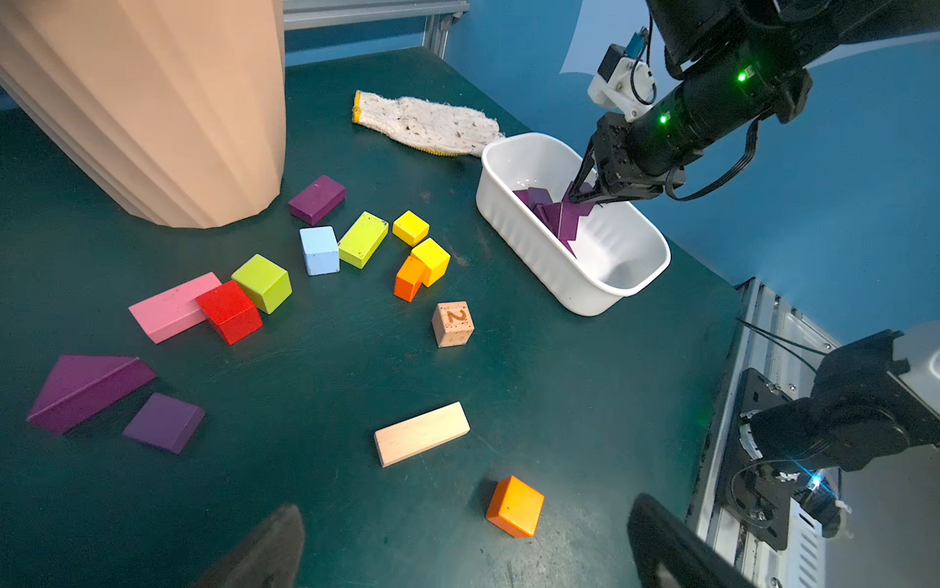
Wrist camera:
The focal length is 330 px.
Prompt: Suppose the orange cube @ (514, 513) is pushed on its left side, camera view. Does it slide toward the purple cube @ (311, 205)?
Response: No.

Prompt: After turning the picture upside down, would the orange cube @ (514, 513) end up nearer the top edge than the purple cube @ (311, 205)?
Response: Yes.

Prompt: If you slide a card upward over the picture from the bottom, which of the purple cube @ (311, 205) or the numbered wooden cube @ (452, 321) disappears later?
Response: The purple cube.

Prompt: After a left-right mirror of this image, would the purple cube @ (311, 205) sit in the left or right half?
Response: Right.

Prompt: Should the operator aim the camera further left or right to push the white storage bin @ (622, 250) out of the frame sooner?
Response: Left.

